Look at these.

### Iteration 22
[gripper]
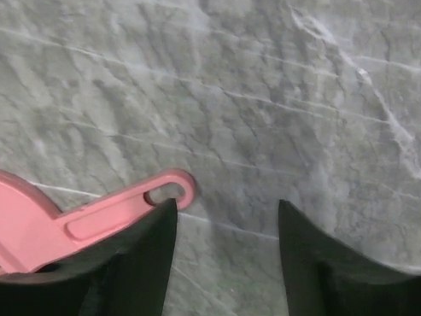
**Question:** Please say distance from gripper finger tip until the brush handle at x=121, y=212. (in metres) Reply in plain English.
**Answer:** 0.066 m from the fingertips.


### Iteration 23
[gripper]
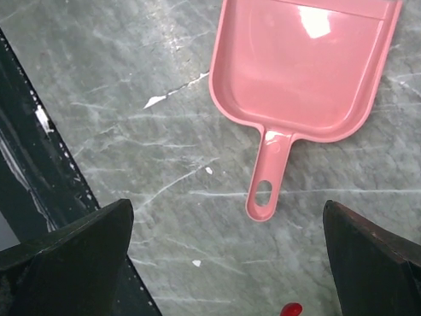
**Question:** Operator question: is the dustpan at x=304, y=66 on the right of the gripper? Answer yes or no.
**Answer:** Yes


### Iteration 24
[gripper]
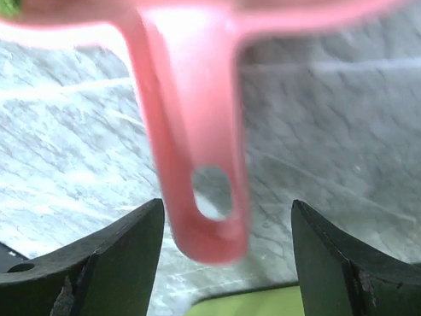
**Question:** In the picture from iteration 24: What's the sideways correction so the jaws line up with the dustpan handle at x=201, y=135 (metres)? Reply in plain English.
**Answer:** Should be 0.008 m to the left.

